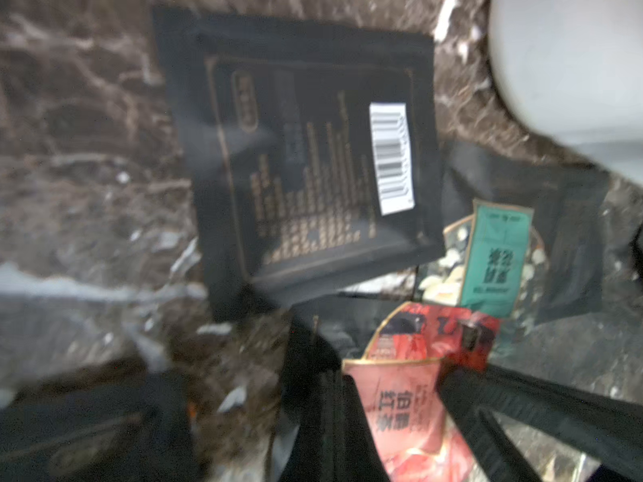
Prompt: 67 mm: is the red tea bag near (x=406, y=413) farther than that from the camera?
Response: Yes

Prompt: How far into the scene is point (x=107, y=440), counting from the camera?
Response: Around 72 mm

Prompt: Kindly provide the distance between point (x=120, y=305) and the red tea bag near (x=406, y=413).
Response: Around 98 mm

